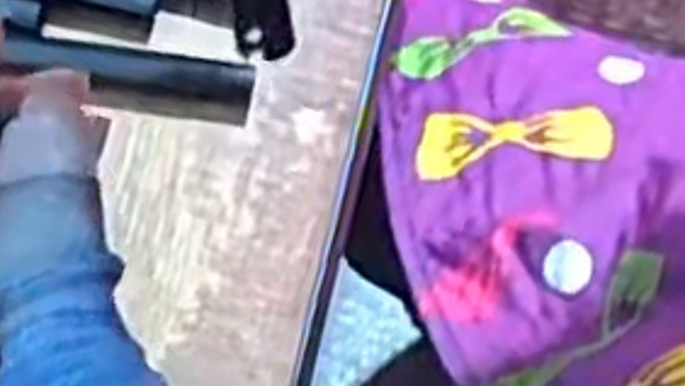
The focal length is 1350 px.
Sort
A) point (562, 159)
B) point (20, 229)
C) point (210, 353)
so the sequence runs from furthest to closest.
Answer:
point (562, 159) > point (210, 353) > point (20, 229)

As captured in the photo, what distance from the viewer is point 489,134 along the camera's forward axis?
524mm

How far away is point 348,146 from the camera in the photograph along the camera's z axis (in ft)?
1.24

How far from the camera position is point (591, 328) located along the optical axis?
44.3 cm

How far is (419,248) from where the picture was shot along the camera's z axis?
49.4 centimetres

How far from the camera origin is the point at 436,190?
0.52 m

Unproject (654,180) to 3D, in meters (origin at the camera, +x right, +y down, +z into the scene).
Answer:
(0.102, -0.004, 0.455)

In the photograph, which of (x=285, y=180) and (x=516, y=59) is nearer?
(x=285, y=180)

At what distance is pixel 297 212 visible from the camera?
36.7cm

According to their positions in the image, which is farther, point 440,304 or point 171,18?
point 440,304

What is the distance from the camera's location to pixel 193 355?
13.90 inches

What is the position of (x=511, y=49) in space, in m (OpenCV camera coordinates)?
(0.068, -0.057, 0.555)

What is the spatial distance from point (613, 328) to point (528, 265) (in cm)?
4.4

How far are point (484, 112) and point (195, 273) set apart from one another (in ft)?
0.66

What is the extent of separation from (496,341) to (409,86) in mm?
135

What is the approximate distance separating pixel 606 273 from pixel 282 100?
0.14 metres

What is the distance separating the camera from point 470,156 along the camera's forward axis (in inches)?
20.62

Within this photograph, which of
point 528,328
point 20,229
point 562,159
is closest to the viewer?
point 20,229

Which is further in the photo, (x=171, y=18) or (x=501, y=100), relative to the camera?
(x=501, y=100)

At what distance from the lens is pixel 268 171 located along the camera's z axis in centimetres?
37.1

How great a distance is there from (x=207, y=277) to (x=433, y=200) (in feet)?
0.56

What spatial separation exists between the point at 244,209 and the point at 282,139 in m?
0.02

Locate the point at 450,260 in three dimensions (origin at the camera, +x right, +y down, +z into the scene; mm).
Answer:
(38, 24, 481)
